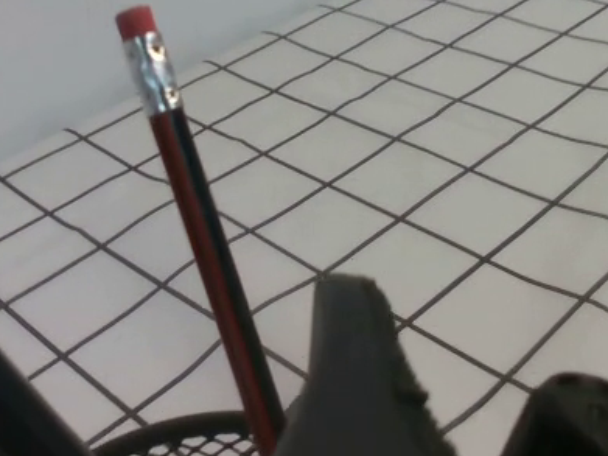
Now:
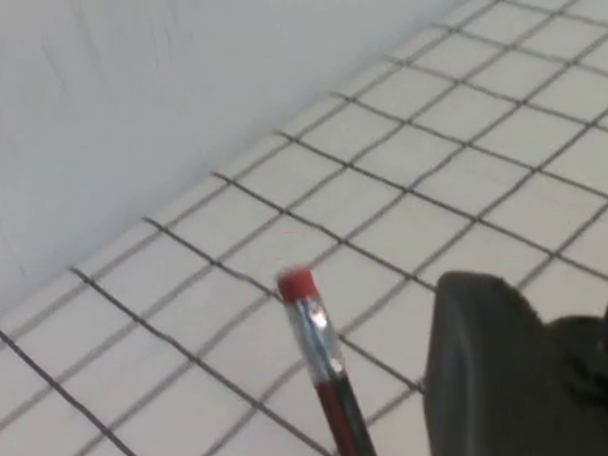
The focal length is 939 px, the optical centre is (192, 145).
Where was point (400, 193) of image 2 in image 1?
[323, 116]
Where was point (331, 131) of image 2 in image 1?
[261, 62]
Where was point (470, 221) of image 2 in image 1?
[389, 140]
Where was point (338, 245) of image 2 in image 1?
[258, 156]
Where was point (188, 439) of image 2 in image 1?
[87, 313]
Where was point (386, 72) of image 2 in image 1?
[319, 16]
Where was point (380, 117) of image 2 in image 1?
[309, 52]
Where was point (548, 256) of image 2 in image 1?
[462, 170]
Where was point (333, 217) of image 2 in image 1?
[256, 133]
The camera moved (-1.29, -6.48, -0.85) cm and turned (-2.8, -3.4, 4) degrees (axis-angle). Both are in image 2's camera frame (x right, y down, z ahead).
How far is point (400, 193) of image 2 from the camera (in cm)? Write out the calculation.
In image 1: (323, 116)
Lens distortion: small
With the camera's turn undone = (323, 116) rotated by (2.8, 3.4, -4) degrees = (377, 58)
Shift in y = 58 - 193 = -135 px
Pixels from centre = 58 - 145 = -87 px
Depth = (focal length * move down - pixels from centre * move ahead) / shift = (939 * (-6.48) - (-87) * (-0.85)) / (-135) = (-6084.72 - 73.95) / (-135) = -6158.67 / (-135) = 45.6 cm
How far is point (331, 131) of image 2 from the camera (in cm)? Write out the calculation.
In image 1: (261, 62)
Lens distortion: small
With the camera's turn undone = (261, 62) rotated by (2.8, 3.4, -4) degrees = (310, 8)
Shift in y = 8 - 131 = -123 px
Pixels from centre = 8 - 145 = -137 px
Depth = (focal length * move down - pixels from centre * move ahead) / shift = (939 * (-6.48) - (-137) * (-0.85)) / (-123) = (-6084.72 - 116.45) / (-123) = -6201.17 / (-123) = 50.4 cm
